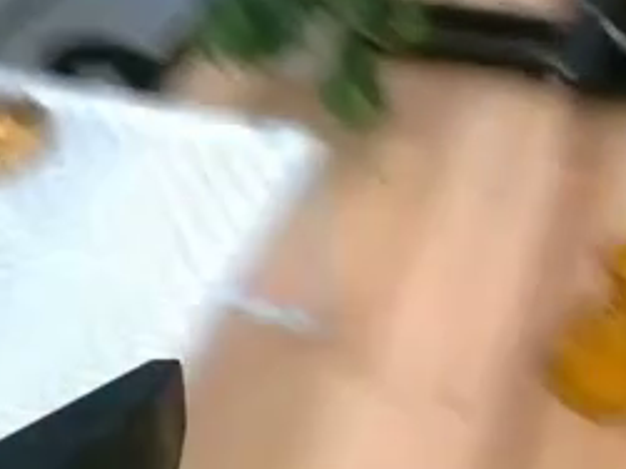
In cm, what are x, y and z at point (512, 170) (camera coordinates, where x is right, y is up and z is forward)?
(13.9, 4.4, 55.4)

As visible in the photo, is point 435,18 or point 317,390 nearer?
point 317,390

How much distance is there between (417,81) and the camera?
2.096 feet

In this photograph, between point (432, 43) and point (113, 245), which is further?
point (432, 43)

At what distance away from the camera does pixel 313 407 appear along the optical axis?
43.2 centimetres

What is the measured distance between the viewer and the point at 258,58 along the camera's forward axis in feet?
1.918

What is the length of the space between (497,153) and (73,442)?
51.8 centimetres

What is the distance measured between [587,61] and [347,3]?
0.605 ft

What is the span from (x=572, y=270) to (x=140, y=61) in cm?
38.9

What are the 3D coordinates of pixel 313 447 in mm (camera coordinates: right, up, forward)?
(1, -111, 416)

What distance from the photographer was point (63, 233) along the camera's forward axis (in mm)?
384

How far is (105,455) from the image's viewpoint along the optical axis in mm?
82

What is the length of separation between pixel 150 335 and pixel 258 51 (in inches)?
11.80

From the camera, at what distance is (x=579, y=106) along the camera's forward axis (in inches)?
23.57

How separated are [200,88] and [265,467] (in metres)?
0.346

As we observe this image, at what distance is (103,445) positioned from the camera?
0.267 feet

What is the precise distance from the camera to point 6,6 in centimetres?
269.5

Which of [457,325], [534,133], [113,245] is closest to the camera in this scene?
[113,245]

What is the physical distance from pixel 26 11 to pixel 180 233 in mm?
2549

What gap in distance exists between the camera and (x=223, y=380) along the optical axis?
1.482 feet

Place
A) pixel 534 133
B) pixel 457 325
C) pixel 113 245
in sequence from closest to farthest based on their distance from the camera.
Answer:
pixel 113 245
pixel 457 325
pixel 534 133

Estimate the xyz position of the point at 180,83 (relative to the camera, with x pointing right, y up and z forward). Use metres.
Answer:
(-0.105, 0.122, 0.665)
